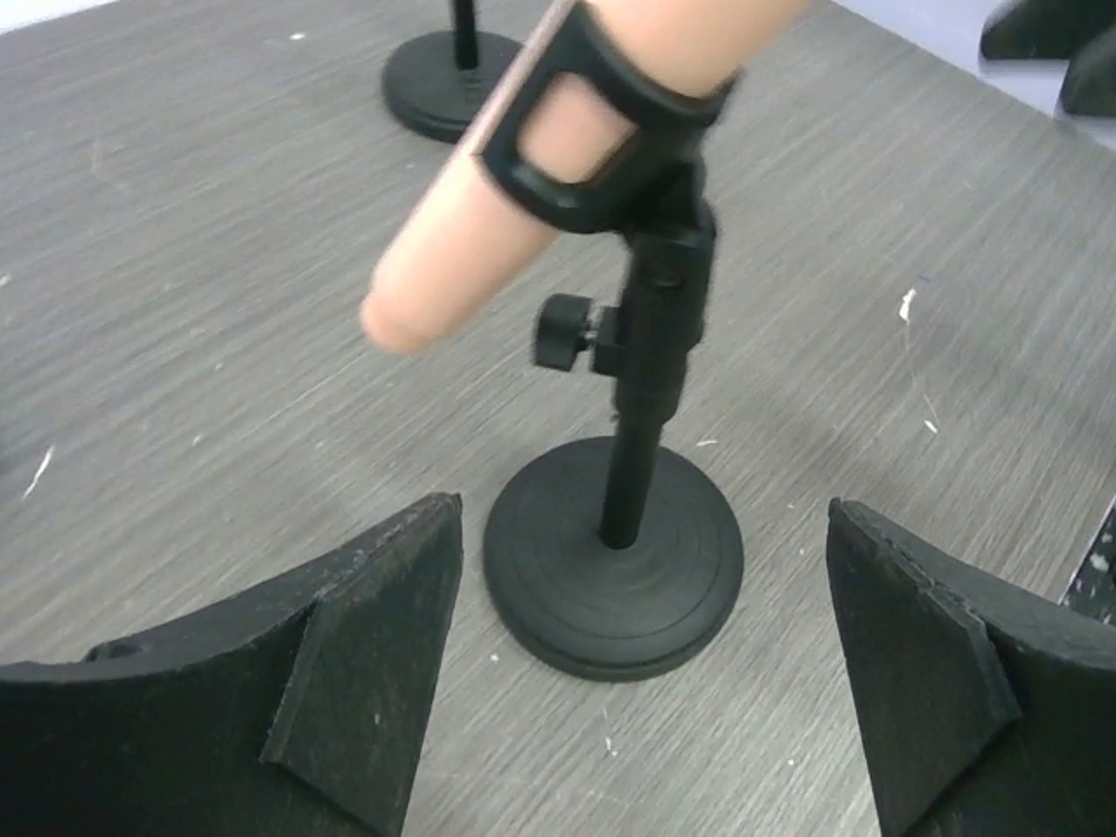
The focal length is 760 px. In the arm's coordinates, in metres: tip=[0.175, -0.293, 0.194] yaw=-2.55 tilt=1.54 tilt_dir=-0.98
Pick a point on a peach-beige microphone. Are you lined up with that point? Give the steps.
Peach-beige microphone: at (468, 243)
Going straight down, the gripper lands at: (588, 751)
Gap right in the image ≈ -0.044 m
Gap up in the image ≈ 0.068 m
Image right, in the arm's axes = (cos(yaw), sin(yaw)) = (cos(-2.55), sin(-2.55)) = (-0.830, -0.558)
Image up, in the arm's axes = (-sin(yaw), cos(yaw)) = (0.558, -0.830)
Move = gap right · image right + gap up · image up = -0.044 · (-0.830, -0.558) + 0.068 · (0.558, -0.830) = (0.074, -0.032) m
Target = tip + move = (0.175, -0.293) + (0.074, -0.032) = (0.249, -0.325) m
Distance to move = √(0.074² + (-0.032)²) = 0.081 m
Lined up (within 0.02 m)? 0.081 ≥ 0.02, so no
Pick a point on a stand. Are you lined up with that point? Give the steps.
Stand: at (442, 70)
Going straight down, the gripper lands at: (588, 751)
Gap right in the image ≈ -0.122 m
Gap up in the image ≈ 0.406 m
Image right, in the arm's axes = (cos(yaw), sin(yaw)) = (cos(-2.55), sin(-2.55)) = (-0.830, -0.558)
Image up, in the arm's axes = (-sin(yaw), cos(yaw)) = (0.558, -0.830)
Move = gap right · image right + gap up · image up = -0.122 · (-0.830, -0.558) + 0.406 · (0.558, -0.830) = (0.328, -0.269) m
Target = tip + move = (0.175, -0.293) + (0.328, -0.269) = (0.503, -0.562) m
Distance to move = √(0.328² + (-0.269)²) = 0.424 m
Lined up (within 0.02 m)? 0.424 ≥ 0.02, so no
